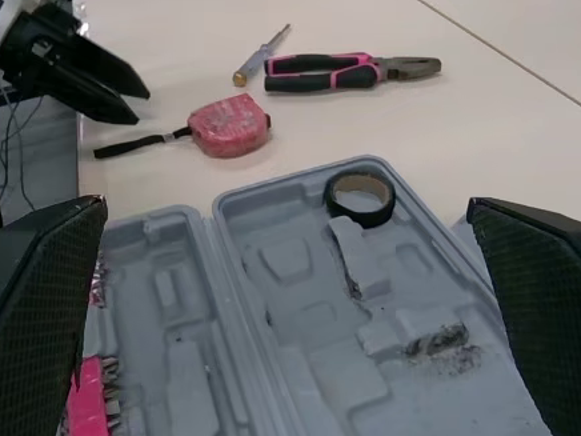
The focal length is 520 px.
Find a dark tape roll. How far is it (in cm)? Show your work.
Location: (375, 184)
Edge pixels: (324, 200), (395, 200)
Span in pixels = 395 − 324 = 71 px
True span ≈ 4.2 cm
Depth = focal length × true span / span in pixels = 520 × 4.2 / 71 = 30.8 cm
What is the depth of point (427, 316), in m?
0.252
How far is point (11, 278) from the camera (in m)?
0.067
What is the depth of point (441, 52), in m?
0.490
